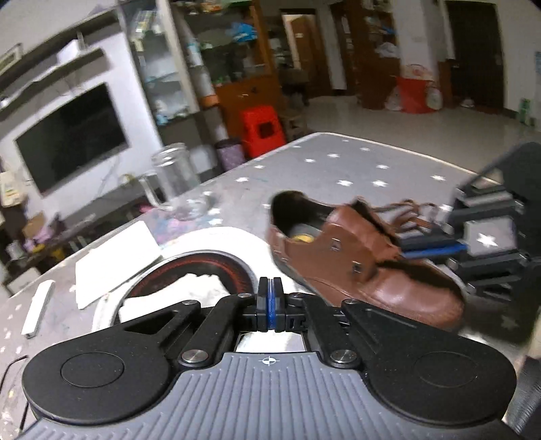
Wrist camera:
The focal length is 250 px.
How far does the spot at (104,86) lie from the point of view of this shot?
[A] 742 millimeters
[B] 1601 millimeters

[B] 1601 millimeters

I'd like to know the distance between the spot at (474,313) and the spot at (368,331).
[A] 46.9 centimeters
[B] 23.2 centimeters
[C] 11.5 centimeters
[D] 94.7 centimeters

[B] 23.2 centimeters

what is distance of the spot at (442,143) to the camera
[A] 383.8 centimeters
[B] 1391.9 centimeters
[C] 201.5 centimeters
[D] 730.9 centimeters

[C] 201.5 centimeters

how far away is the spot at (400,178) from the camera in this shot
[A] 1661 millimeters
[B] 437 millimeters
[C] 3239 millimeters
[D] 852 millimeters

[B] 437 millimeters

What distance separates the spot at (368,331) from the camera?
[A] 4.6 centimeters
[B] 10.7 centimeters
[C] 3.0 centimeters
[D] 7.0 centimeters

[D] 7.0 centimeters

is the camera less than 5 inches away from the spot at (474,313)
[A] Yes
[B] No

[B] No

